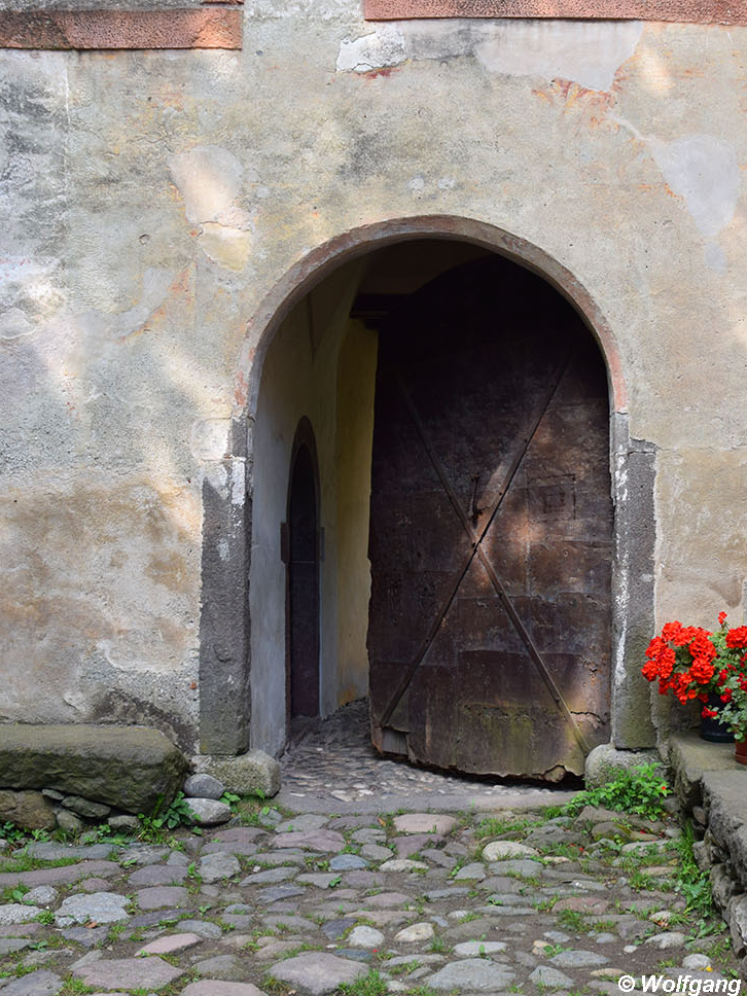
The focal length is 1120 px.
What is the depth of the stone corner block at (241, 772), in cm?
474.2
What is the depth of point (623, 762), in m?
4.773
